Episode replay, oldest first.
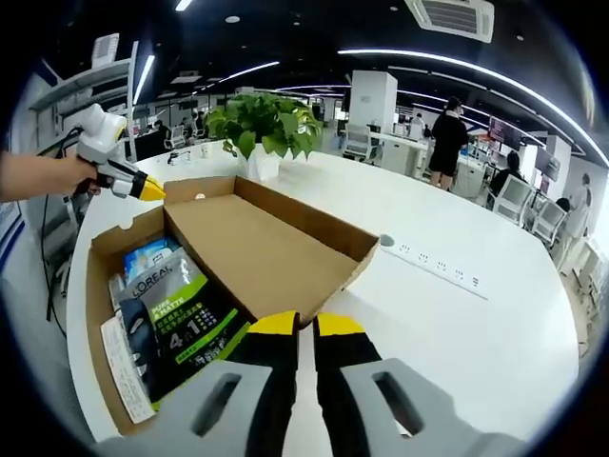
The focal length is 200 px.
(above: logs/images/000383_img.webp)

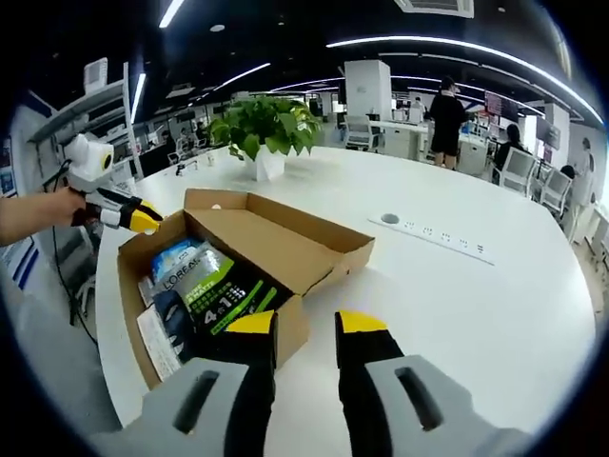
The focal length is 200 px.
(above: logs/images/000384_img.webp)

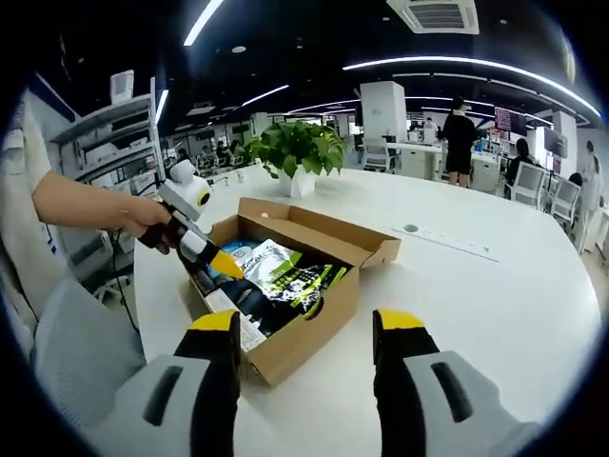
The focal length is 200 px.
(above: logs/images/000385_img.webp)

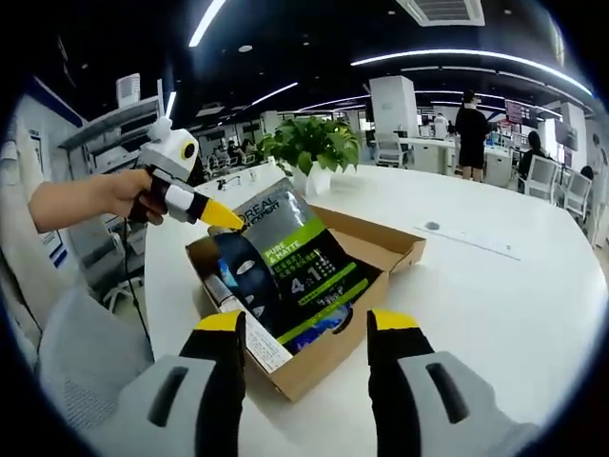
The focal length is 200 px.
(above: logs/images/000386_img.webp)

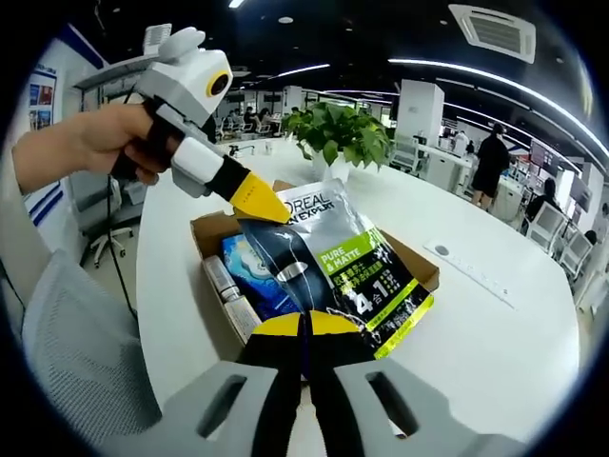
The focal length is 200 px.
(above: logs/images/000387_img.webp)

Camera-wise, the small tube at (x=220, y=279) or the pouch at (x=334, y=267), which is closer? pouch
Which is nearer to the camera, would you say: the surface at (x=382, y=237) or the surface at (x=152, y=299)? surface at (x=382, y=237)
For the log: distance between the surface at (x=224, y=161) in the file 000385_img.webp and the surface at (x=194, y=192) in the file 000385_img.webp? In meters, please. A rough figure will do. 5.93
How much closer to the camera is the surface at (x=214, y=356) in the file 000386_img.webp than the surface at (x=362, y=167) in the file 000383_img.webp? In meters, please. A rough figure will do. 0.79
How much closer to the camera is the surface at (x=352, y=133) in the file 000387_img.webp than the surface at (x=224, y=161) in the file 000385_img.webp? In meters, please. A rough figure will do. 4.86
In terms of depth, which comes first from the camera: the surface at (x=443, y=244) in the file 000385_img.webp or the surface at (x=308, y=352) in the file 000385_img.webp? surface at (x=308, y=352) in the file 000385_img.webp
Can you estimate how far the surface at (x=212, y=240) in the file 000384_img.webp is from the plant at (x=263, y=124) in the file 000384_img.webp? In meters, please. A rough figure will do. 0.43
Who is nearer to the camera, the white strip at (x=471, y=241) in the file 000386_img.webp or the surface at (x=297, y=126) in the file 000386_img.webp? white strip at (x=471, y=241) in the file 000386_img.webp
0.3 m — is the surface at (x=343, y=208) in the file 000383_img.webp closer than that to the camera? no
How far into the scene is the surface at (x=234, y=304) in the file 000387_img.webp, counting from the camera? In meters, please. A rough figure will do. 0.20
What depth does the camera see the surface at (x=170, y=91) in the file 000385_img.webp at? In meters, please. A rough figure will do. 2.94
